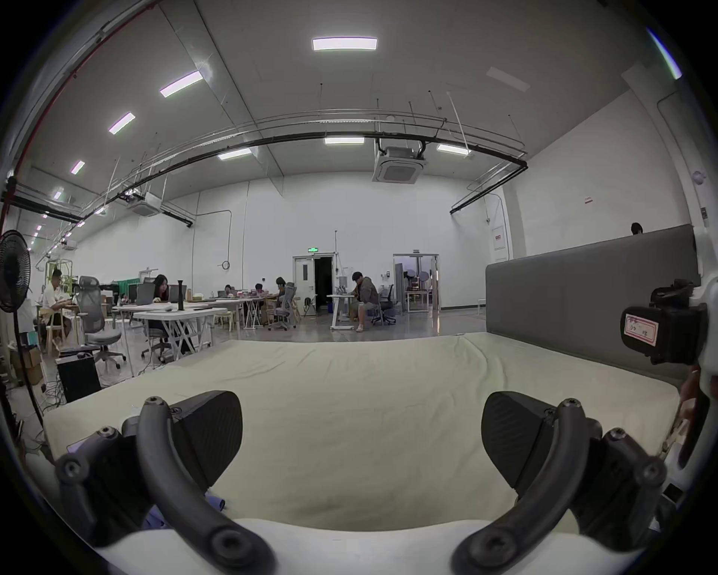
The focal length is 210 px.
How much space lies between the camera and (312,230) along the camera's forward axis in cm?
711.1

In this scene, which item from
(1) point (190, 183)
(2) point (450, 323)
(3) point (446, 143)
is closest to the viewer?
(3) point (446, 143)

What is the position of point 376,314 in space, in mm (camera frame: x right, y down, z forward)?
(408, 625, 5090)

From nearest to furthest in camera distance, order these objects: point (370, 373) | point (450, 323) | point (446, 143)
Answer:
point (370, 373) < point (446, 143) < point (450, 323)

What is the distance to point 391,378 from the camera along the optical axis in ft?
2.539

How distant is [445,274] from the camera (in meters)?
7.383

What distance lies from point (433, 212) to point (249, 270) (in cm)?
702.0

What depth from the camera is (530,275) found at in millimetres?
946

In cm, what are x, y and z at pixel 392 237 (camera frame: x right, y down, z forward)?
(114.5, -179.2, 727.8)

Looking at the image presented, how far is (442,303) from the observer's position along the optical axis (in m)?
7.384

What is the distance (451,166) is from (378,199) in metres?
3.069

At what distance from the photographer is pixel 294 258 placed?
705.5 centimetres

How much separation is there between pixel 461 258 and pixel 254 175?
838.3 cm

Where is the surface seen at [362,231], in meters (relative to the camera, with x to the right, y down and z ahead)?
(0.109, -1.967, 7.221)

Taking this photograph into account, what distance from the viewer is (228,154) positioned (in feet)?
15.802

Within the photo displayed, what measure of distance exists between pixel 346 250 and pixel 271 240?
8.817 ft

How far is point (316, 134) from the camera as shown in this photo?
317.9 centimetres

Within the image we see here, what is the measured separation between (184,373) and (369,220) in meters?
7.188

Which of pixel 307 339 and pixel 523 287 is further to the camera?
pixel 307 339

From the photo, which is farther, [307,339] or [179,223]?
[179,223]

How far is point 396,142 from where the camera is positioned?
526.8 centimetres

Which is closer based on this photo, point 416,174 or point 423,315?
point 416,174

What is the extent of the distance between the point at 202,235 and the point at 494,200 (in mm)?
11512
